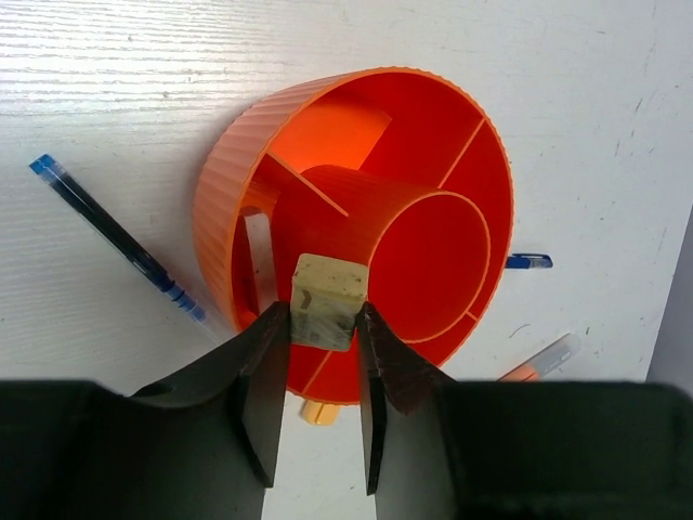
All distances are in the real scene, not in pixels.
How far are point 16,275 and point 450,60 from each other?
0.927 ft

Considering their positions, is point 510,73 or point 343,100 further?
point 510,73

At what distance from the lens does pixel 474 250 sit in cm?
18.2

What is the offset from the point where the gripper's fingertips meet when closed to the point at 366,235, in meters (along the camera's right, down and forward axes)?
(0.016, -0.027, 0.005)

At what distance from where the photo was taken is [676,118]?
439mm

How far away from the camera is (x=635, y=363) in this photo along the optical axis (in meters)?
0.567

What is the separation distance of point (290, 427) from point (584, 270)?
337 mm

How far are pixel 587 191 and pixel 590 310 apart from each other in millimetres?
144

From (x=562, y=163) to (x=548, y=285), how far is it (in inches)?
4.66

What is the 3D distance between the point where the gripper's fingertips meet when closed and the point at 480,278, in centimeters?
7.5

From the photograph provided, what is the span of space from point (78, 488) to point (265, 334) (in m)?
0.073

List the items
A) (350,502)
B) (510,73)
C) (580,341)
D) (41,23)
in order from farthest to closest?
(580,341) > (350,502) > (510,73) > (41,23)

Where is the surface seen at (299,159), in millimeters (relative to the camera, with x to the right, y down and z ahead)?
(-22, -59, 239)

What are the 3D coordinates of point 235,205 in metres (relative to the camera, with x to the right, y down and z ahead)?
(-0.036, -0.020, 0.147)

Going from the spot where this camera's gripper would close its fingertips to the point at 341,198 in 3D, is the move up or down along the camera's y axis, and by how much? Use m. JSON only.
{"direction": "up", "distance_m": 0.044}

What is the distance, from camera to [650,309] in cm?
54.2

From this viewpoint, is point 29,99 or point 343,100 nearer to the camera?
point 29,99

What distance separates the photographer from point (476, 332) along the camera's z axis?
1.251ft

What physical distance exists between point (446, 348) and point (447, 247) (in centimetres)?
6.3

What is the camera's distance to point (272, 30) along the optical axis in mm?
224

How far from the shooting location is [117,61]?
0.641ft

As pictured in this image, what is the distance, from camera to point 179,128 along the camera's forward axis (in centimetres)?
21.6

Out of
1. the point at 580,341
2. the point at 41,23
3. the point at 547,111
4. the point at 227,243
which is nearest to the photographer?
the point at 227,243

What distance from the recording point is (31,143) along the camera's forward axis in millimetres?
189

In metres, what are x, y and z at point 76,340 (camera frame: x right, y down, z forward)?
(-0.138, 0.040, 0.222)

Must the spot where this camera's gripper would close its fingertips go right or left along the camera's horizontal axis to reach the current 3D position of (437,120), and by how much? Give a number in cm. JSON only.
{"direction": "right", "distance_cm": 5.3}
